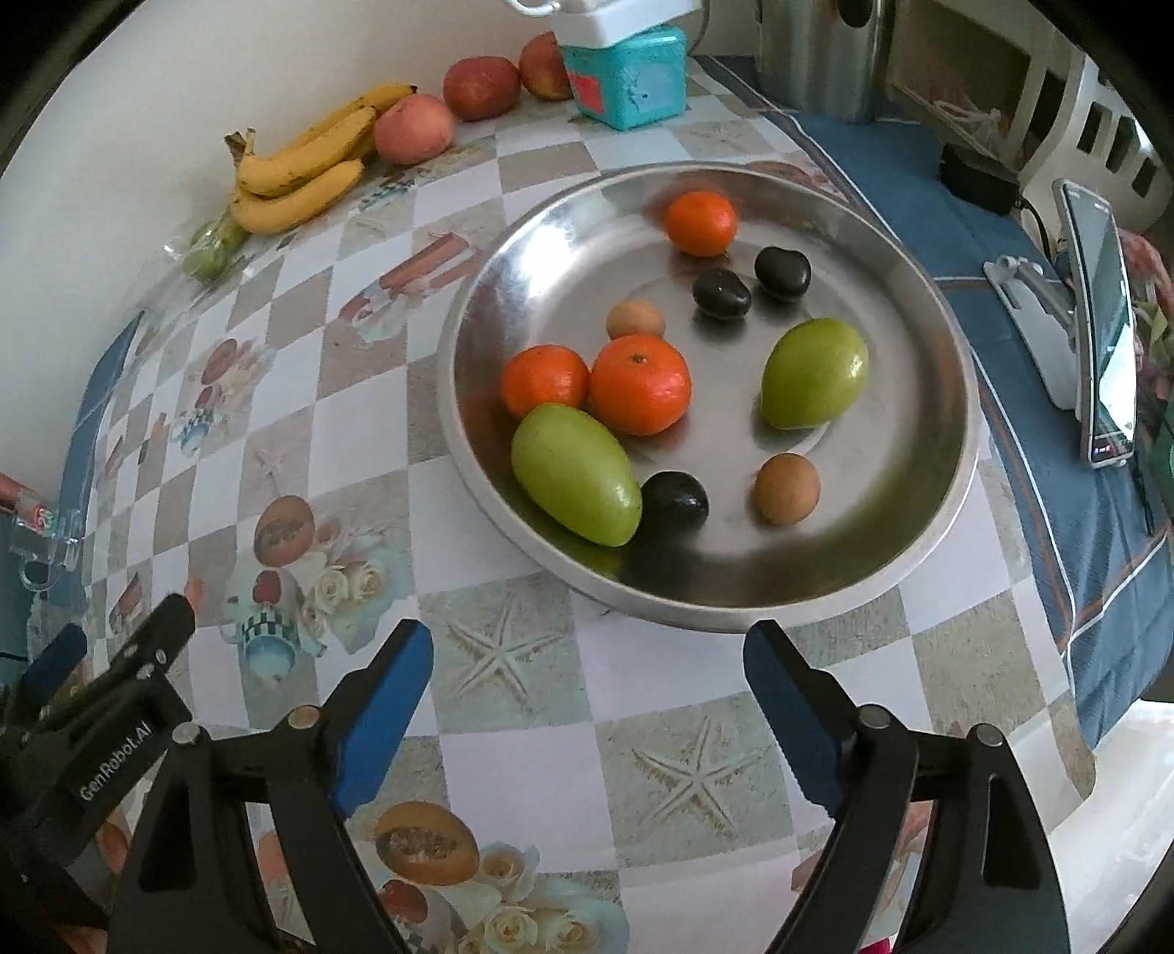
### A graduated filter darkens the photo progressively toward its top edge. Which of the small round brown fruit at (789, 478) or the small dark fruit at (719, 293) gets darkened more?
the small dark fruit

### Compared with the green mango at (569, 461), is the metal plate at (894, 461) the object that calls for a narrower grip from the robot hand?
no

### A person facing the same way as the camera: which side of the small round brown fruit at (789, 478) is the green mango on for them, right or left?
left

### To set a cup at the far left of the pair in the image, next to which object should it go, the small round brown fruit at (789, 478) or the green mango?
the green mango

### Reading the photo as a north-up map, which of the small dark fruit at (719, 293) or the green mango would you reach first when walking in from its southern edge?
the green mango

### If someone assumed the metal plate at (894, 461) was exactly as large as the green mango, would they overestimate or underestimate the size of the metal plate at (894, 461)?
underestimate

